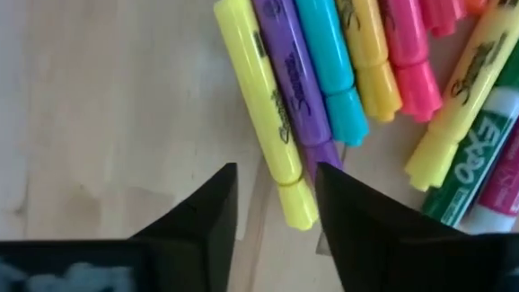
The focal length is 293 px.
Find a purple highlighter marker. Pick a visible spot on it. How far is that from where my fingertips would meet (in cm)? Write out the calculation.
Where the fingertips would meet: pixel (282, 177), depth ~ 10.9 cm
Purple highlighter marker: pixel (292, 68), depth ~ 13.6 cm
Ahead = object depth - fingertip depth = 13.6 - 10.9 = 2.7 cm
Right of the fingertips ~ 0.8 cm
Down from the fingertips ~ -4.6 cm
Total distance = sqrt(ahead**2 + right**2 + down**2) = sqrt(2.7**2 + 0.8**2 + (-4.6)**2) = 5.4 cm
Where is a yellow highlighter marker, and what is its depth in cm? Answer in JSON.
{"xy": [265, 108], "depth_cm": 13.8}
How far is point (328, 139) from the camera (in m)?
0.144
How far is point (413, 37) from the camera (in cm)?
13.0
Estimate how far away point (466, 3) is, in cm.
13.2
